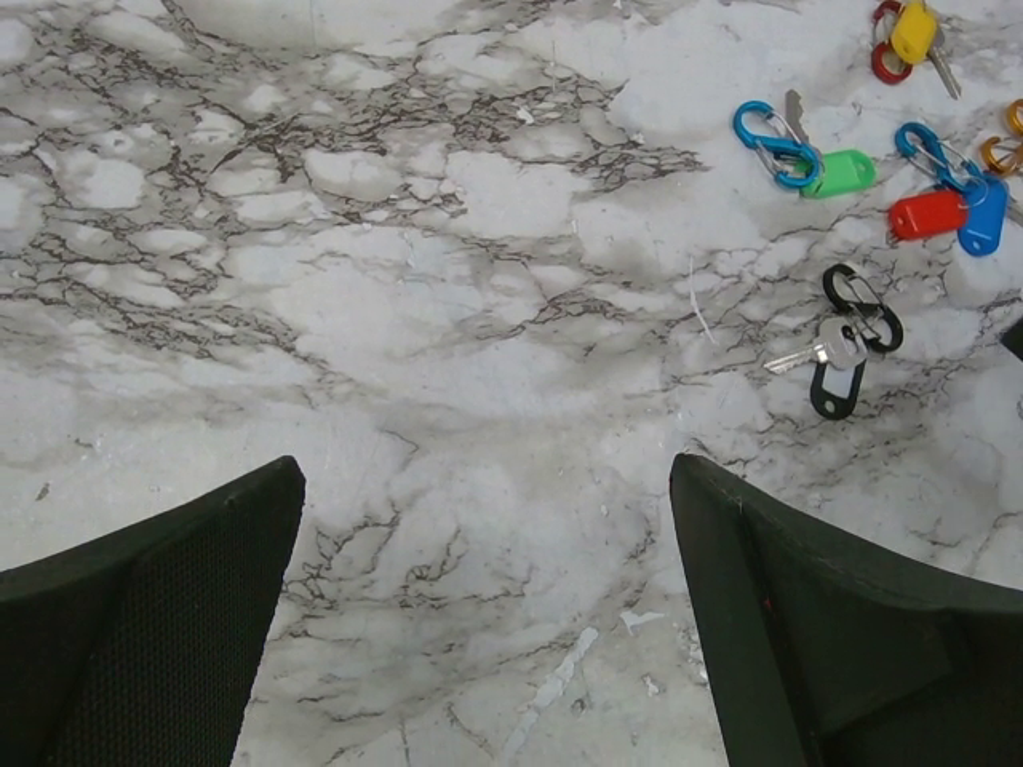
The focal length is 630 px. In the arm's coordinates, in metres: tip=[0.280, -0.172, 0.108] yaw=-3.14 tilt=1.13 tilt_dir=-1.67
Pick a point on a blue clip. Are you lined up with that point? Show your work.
Blue clip: at (779, 147)
Spot straight below the gripper: (442, 500)
Gap right in the picture ≈ 0.159 m
Gap up in the picture ≈ 0.172 m
Picture right, in the arm's axes = (cos(yaw), sin(yaw)) = (cos(-3.14), sin(-3.14)) = (-1.000, -0.002)
Picture up, in the arm's axes = (-sin(yaw), cos(yaw)) = (0.002, -1.000)
Move = gap right × picture right + gap up × picture up = 0.159 × (-1.000, -0.002) + 0.172 × (0.002, -1.000) = (-0.159, -0.172) m
Target = tip + move = (0.280, -0.172) + (-0.159, -0.172) = (0.121, -0.344) m
Distance to move = √((-0.159)² + (-0.172)²) = 0.234 m
Lined up (within 0.02 m)? 0.234 ≥ 0.02, so no
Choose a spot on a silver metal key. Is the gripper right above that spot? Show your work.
Silver metal key: at (935, 55)
Spot straight below the gripper: (442, 500)
Gap right in the picture ≈ 0.268 m
Gap up in the picture ≈ 0.250 m
Picture right, in the arm's axes = (cos(yaw), sin(yaw)) = (cos(-3.14), sin(-3.14)) = (-1.000, -0.002)
Picture up, in the arm's axes = (-sin(yaw), cos(yaw)) = (0.002, -1.000)
Move = gap right × picture right + gap up × picture up = 0.268 × (-1.000, -0.002) + 0.250 × (0.002, -1.000) = (-0.268, -0.251) m
Target = tip + move = (0.280, -0.172) + (-0.268, -0.251) = (0.012, -0.423) m
Distance to move = √((-0.268)² + (-0.251)²) = 0.367 m
Lined up (within 0.02 m)? 0.367 ≥ 0.02, so no
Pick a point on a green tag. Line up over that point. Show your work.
Green tag: at (847, 171)
Spot straight below the gripper: (442, 500)
Gap right in the picture ≈ 0.200 m
Gap up in the picture ≈ 0.167 m
Picture right, in the arm's axes = (cos(yaw), sin(yaw)) = (cos(-3.14), sin(-3.14)) = (-1.000, -0.002)
Picture up, in the arm's axes = (-sin(yaw), cos(yaw)) = (0.002, -1.000)
Move = gap right × picture right + gap up × picture up = 0.200 × (-1.000, -0.002) + 0.167 × (0.002, -1.000) = (-0.200, -0.167) m
Target = tip + move = (0.280, -0.172) + (-0.200, -0.167) = (0.080, -0.339) m
Distance to move = √((-0.200)² + (-0.167)²) = 0.261 m
Already lined up (within 0.02 m)? 0.261 ≥ 0.02, so no
